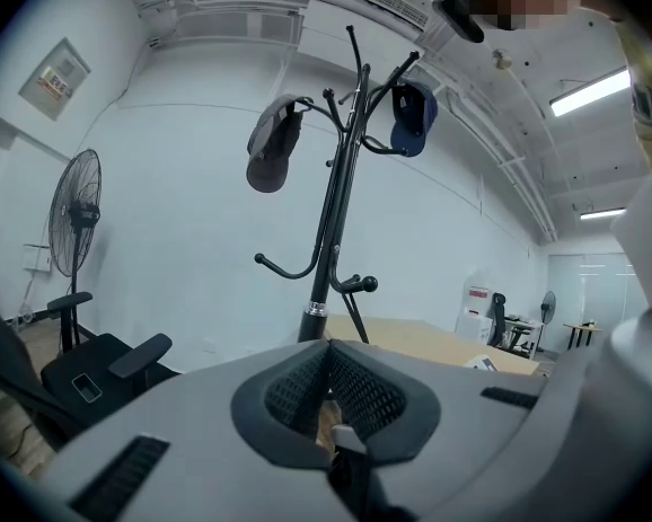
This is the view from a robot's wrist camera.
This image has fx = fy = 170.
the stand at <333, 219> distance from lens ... 33.7 cm.
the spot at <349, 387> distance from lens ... 8.3 cm.
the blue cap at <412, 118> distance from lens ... 41.0 cm.
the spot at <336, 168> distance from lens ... 34.9 cm.
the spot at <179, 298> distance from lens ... 96.5 cm.
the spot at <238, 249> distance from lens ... 106.4 cm.
